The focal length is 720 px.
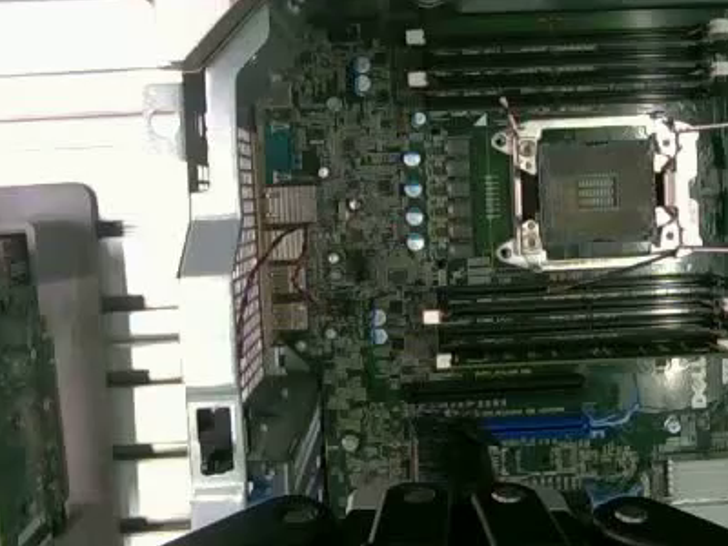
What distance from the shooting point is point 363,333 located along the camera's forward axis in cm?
36.2

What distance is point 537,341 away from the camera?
356 mm

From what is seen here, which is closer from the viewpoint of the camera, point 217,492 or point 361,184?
point 217,492

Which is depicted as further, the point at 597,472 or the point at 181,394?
the point at 181,394

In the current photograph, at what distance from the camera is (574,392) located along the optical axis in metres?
0.358

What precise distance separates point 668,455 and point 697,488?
0.87 inches

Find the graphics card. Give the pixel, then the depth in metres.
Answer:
(20, 414), 0.333 metres

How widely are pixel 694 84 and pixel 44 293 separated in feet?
1.136

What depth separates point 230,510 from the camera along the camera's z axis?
218 millimetres

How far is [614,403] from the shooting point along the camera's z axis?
35.8 centimetres

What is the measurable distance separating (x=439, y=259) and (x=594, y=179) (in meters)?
0.086

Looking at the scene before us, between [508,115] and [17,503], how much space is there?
0.284 metres

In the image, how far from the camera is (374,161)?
0.353m

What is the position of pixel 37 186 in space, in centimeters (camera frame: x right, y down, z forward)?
(-16.8, -4.5, 37.9)

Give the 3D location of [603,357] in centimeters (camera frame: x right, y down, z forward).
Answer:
(11.9, 4.2, 35.2)

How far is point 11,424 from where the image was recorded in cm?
32.5

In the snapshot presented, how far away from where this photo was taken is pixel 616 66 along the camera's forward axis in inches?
13.35

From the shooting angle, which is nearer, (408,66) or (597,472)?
(408,66)
